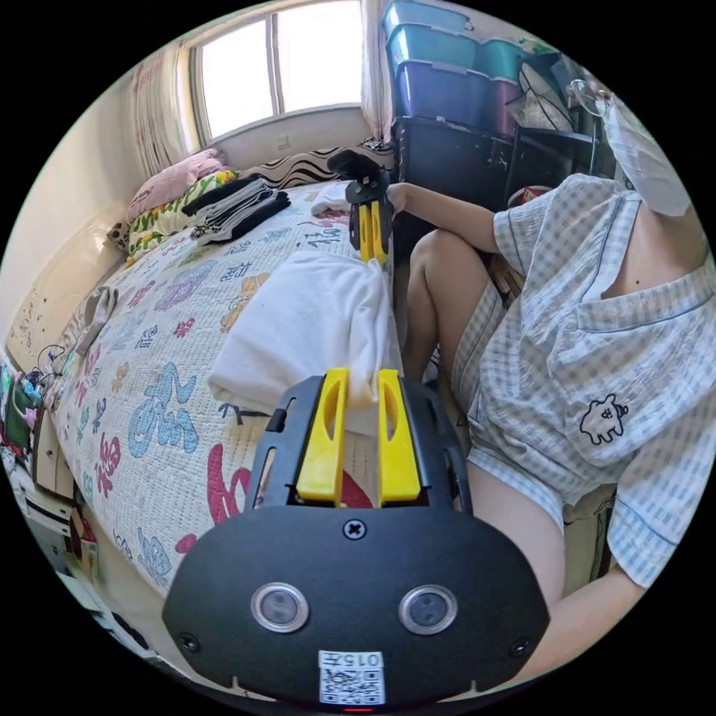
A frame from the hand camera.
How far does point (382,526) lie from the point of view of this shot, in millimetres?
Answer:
46 mm
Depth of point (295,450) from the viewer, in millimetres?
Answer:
73 mm
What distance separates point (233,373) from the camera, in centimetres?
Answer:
18.2 cm
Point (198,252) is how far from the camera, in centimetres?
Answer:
49.4 cm
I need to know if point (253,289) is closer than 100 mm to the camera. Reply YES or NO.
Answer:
NO
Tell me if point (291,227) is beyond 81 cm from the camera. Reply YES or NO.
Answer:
NO
